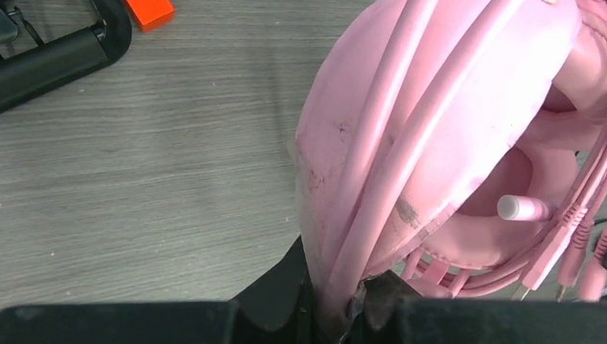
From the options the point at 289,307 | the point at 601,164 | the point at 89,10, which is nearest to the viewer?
the point at 289,307

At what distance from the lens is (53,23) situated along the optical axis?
0.978 feet

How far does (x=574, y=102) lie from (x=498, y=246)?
6.6cm

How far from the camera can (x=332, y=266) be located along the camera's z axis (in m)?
0.088

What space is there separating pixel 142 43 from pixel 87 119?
0.227 ft

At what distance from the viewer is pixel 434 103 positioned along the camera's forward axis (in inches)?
3.10

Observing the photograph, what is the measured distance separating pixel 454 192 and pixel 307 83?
30.1cm

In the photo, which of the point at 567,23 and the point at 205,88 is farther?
the point at 205,88

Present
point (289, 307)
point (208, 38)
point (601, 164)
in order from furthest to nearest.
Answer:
point (208, 38) → point (601, 164) → point (289, 307)

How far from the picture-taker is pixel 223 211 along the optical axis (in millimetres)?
345

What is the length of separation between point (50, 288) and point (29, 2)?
0.195 meters

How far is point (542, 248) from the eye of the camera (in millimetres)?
161

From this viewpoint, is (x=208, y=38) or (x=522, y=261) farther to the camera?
(x=208, y=38)

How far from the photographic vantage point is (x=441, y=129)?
3.24 inches

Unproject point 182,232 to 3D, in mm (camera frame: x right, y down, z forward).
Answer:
(-95, 48, 334)

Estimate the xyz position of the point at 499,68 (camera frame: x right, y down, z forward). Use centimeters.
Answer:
(4.1, -2.2, 8.4)

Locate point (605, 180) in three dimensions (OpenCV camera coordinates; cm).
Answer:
(12.1, 0.3, 15.4)

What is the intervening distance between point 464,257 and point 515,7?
4.90 inches

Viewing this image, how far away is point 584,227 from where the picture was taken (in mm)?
161

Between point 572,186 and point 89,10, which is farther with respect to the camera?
point 89,10

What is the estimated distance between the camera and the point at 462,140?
0.268ft

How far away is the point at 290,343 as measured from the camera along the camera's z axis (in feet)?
0.217
